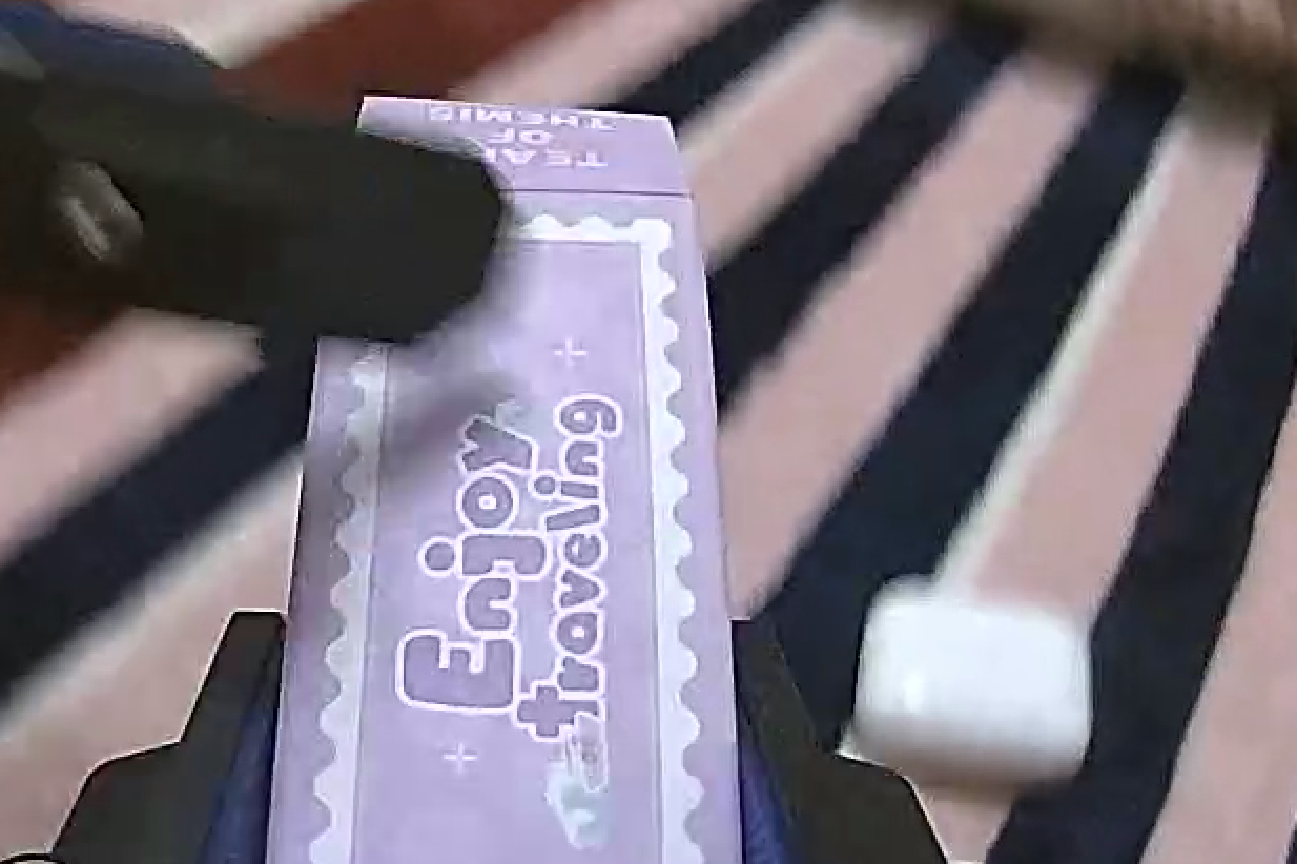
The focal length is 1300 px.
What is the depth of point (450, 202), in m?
0.096
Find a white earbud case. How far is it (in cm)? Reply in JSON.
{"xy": [974, 680], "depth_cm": 24.8}
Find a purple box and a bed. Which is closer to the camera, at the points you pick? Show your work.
Purple box: pixel (513, 570), depth: about 10.5 cm
Bed: pixel (1218, 322), depth: about 36.6 cm
Depths: 10.5 < 36.6
Answer: purple box
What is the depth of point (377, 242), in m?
0.093
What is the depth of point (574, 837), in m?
0.092
